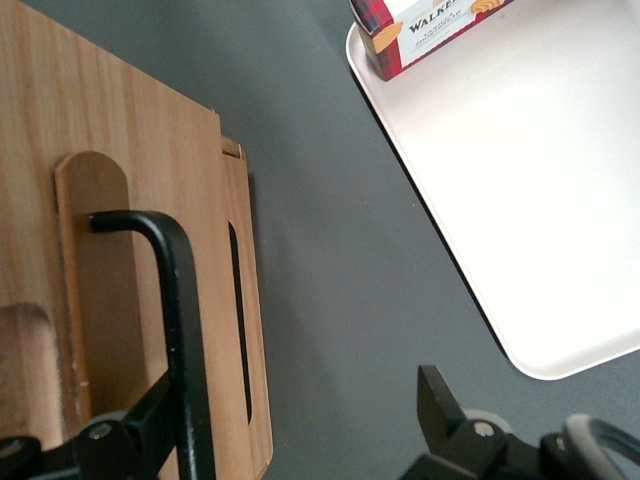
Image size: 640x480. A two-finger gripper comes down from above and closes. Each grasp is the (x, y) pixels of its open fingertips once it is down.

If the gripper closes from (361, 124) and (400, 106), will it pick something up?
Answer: No

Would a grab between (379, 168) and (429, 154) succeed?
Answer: Yes

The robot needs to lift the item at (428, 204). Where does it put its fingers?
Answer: [[384, 153], [410, 141]]

